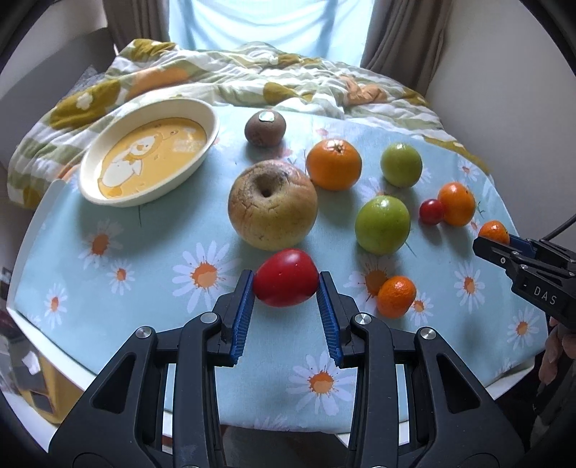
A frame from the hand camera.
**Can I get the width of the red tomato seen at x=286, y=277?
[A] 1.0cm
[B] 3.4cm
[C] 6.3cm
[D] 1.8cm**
B

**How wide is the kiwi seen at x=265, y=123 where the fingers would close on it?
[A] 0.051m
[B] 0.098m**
A

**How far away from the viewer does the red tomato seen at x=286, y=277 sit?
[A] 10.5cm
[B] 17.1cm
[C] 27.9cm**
A

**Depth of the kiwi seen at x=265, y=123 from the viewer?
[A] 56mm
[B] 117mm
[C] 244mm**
C

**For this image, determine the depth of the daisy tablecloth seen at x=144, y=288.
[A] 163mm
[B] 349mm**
A

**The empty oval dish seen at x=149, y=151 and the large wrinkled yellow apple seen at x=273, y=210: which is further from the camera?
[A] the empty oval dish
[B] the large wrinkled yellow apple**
A

